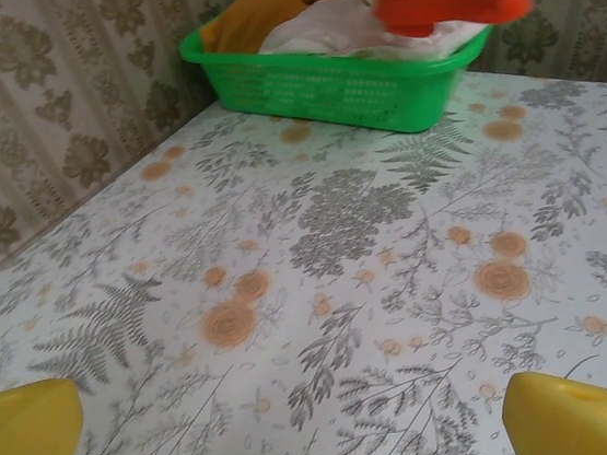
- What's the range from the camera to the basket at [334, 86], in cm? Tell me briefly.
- Depth: 47.3 centimeters.
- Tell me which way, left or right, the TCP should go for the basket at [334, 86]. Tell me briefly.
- Right, that's it.
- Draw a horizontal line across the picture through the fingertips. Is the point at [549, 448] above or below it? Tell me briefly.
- The point at [549, 448] appears below the fingertips in the picture.
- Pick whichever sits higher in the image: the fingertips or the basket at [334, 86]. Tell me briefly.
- The basket at [334, 86] is higher in the image.
